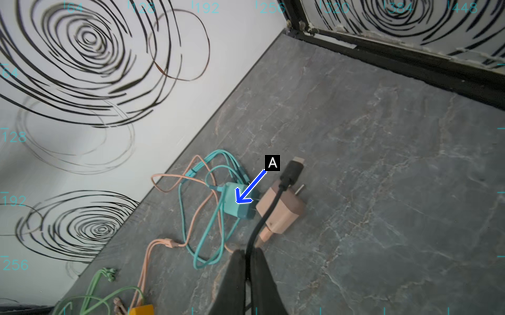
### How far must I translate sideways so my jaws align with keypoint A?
0.008 meters to the left

